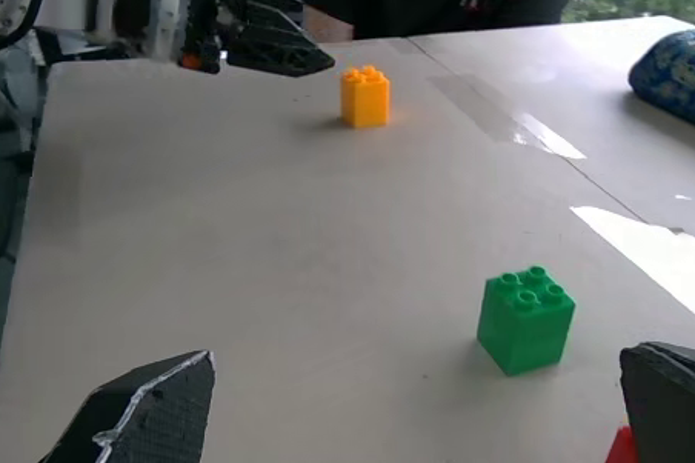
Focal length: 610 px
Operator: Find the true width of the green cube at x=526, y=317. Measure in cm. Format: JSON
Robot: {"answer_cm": 4.2}
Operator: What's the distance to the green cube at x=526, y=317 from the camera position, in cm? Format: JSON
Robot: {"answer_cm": 27.1}
